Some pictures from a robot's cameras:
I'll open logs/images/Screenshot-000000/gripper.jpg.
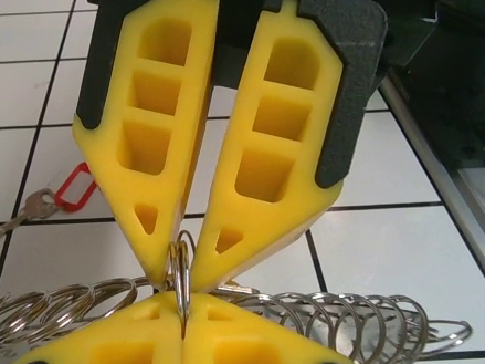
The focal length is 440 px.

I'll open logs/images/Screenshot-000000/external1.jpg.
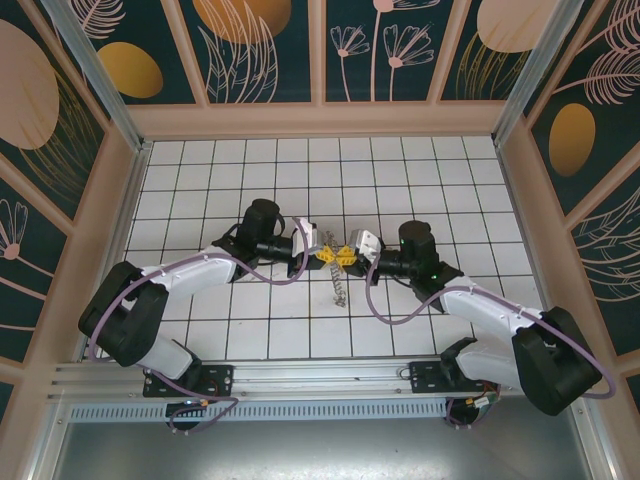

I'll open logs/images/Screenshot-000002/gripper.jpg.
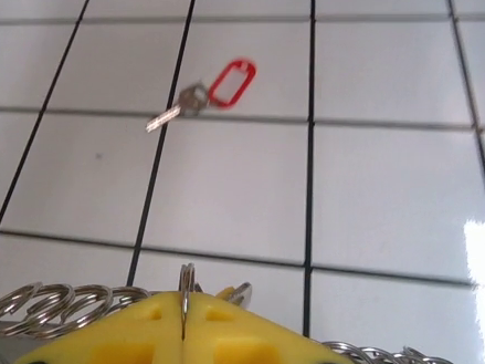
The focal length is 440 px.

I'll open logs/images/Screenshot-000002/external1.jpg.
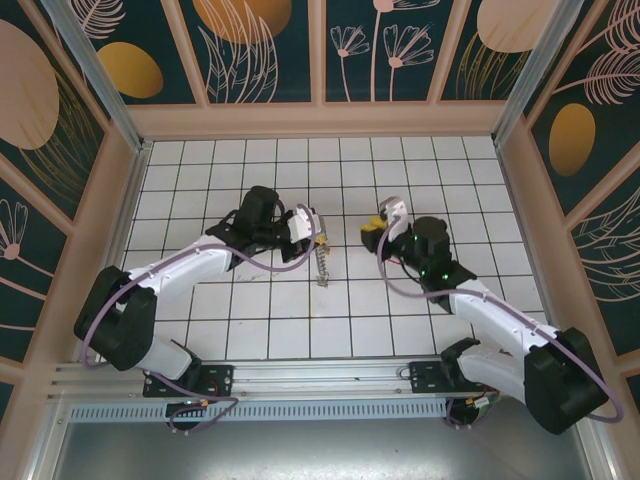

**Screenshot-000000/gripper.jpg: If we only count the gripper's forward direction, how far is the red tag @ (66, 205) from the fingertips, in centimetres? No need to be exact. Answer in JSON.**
{"result_cm": 19}

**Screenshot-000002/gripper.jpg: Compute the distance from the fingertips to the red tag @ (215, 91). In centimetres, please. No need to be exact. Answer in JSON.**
{"result_cm": 24}

